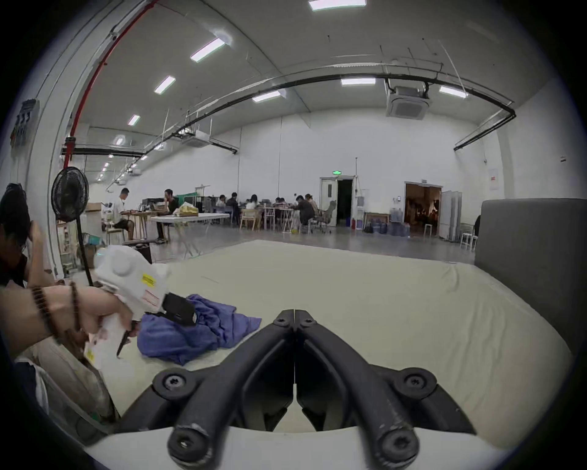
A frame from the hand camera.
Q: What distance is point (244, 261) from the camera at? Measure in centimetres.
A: Approximately 100.2 cm.
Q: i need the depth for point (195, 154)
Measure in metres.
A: Approximately 8.863 m.
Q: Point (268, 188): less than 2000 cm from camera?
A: Yes.
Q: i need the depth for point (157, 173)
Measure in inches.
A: Approximately 313.6 in.
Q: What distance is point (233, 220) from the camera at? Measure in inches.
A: Approximately 242.7 in.
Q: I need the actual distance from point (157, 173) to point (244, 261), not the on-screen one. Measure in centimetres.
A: Approximately 1121.5 cm.
